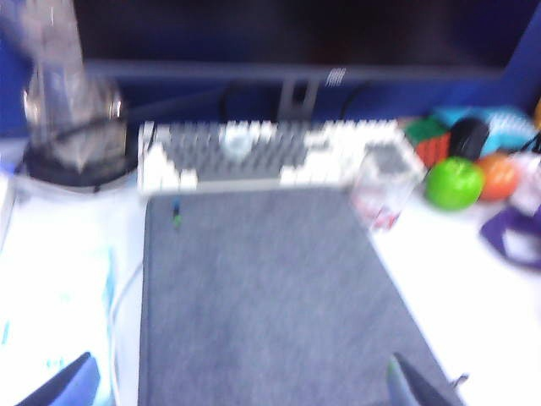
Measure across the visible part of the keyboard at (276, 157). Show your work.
Real span ≈ 43.0 cm
Edge pixels: (138, 158), (416, 156)
Span in pixels = sqrt((416 - 138)^2 + (158 - 156)^2) = 278 px
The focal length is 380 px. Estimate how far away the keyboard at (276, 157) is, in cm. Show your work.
Depth = focal length * real span / span in pixels = 380 * 43.0 / 278 = 58.8 cm
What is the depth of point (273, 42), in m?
0.464
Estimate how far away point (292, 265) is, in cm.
43.7
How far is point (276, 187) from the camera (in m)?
0.536
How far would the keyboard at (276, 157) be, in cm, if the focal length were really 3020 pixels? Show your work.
Depth = focal length * real span / span in pixels = 3020 * 43.0 / 278 = 467.1 cm
